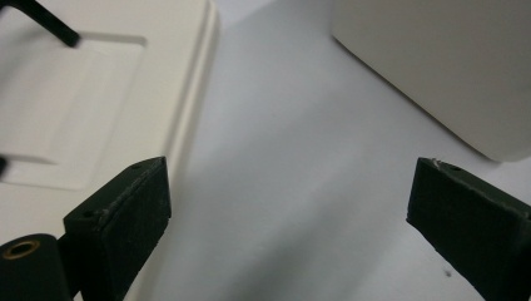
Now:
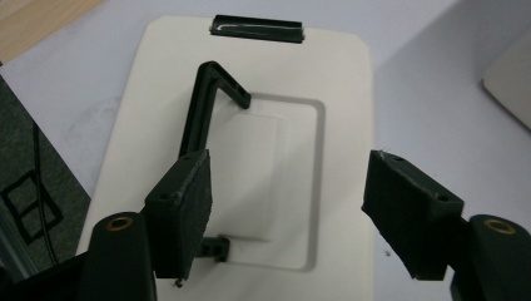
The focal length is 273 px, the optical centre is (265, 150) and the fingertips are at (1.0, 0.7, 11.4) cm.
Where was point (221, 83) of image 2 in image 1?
[17, 4]
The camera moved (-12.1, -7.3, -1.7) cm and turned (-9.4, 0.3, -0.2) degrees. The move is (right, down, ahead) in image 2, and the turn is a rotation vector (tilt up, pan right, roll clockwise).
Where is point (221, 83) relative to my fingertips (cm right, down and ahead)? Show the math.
Match in image 1: (17, 4)
Lens distortion: small
Corrected for the turn = (17, 4) rotated by (9.4, -0.3, 0.2) degrees = (-13, -62)
Disparity in x = -13 − 221 = -234 px
Pixels from centre = -13 − 265 = -278 px
Depth = (focal length × move right − pixels from centre × move ahead) ÷ disparity = (273 × (-12.1) − (-278) × (-1.7)) ÷ (-234) = (-3303.3 − 472.6) ÷ (-234) = -3775.9 ÷ (-234) = 16.1 cm
Right of the camera = (x − centre x) × depth ÷ focal length = (221 − 265) × 16.1 ÷ 273 = -2.6 cm
Down from the camera = (y − centre y) × depth ÷ focal length = (83 − 150) × 16.1 ÷ 273 = -4.0 cm
From the fingertips = (right, down, depth) − fingertips = (-2.6, -4.0, 16.1) − (1.0, 0.7, 11.4) = (-3.6, -4.7, 4.7) cm
Between the fingers? no
